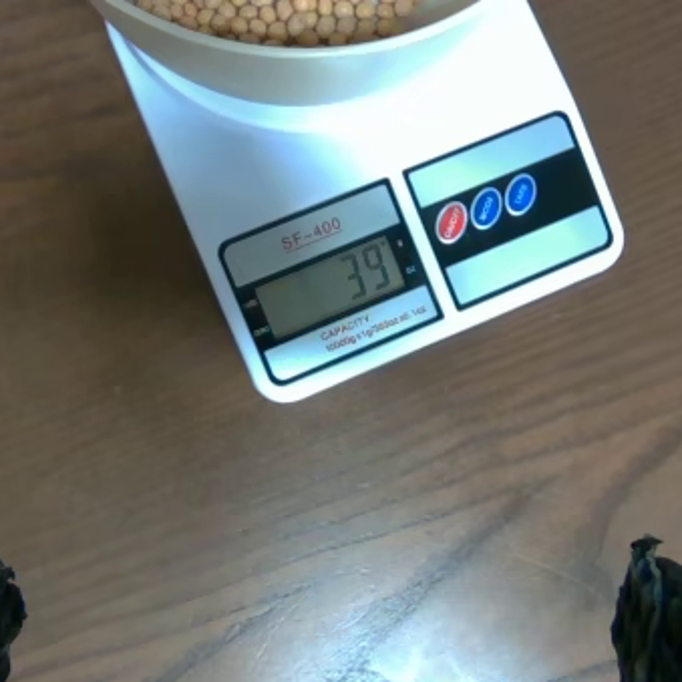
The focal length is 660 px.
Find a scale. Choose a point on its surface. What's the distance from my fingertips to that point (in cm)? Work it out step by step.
Where the fingertips would meet: pixel (313, 594), depth ≈ 9.5 cm
Scale: pixel (194, 139), depth ≈ 23.3 cm
Forward = object depth - fingertip depth = 23.3 - 9.5 = 13.8 cm
Right of the fingertips ≈ -4.4 cm
Down from the fingertips ≈ -11.3 cm
Total distance = √(forward² + right² + down²) = √(13.8² + (-4.4)² + (-11.3)²) = 18.4 cm
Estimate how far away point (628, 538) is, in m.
0.250
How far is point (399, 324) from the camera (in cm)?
23.7
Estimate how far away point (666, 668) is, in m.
0.088
